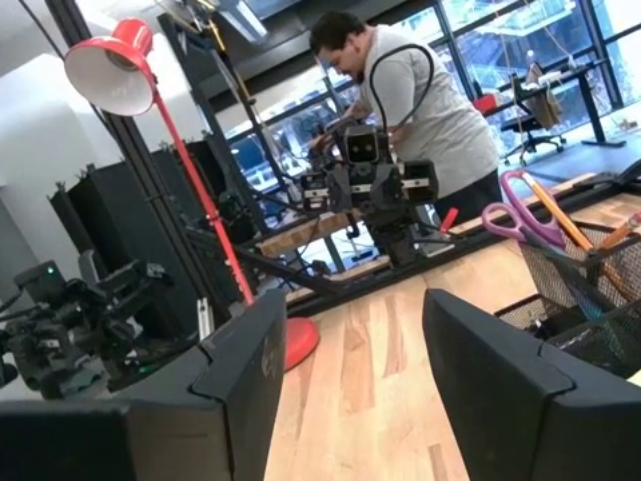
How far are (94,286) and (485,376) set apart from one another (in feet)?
2.81

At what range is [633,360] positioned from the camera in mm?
340

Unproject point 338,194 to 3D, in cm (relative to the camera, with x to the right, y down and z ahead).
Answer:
(2.4, -6.2, 58.5)

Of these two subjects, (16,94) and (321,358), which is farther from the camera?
(16,94)

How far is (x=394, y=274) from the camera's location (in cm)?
74.6

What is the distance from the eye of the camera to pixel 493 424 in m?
0.07

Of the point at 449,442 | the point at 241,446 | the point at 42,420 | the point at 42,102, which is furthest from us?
the point at 42,102

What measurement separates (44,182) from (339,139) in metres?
4.11

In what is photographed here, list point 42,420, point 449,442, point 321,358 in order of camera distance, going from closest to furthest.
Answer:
point 42,420 < point 449,442 < point 321,358

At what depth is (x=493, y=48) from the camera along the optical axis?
3.88 metres

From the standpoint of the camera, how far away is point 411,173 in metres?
0.60

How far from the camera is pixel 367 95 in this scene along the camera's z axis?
1349 mm

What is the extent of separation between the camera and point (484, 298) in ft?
1.82

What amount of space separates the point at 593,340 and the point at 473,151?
1.09 m

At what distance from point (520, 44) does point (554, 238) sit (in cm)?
417.1

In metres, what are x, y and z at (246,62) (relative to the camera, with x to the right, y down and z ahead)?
(-0.699, -1.683, 4.105)

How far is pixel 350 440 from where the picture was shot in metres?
0.41

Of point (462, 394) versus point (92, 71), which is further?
point (92, 71)

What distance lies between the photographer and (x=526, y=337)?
77 mm

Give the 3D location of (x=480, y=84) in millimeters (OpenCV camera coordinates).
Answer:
(1460, -1423, 3954)

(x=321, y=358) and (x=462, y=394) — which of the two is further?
(x=321, y=358)

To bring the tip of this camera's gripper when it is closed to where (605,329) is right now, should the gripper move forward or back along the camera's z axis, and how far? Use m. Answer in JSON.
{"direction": "forward", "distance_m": 0.230}

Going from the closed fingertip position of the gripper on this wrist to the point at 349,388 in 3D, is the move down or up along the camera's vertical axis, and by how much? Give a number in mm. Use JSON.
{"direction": "down", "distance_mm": 149}

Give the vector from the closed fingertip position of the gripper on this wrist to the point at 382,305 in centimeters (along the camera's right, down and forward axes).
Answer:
(8.5, 8.2, 56.7)

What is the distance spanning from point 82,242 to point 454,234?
3406 mm

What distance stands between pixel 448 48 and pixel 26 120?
150.26 inches

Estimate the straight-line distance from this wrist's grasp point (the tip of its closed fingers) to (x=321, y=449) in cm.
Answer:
35.6
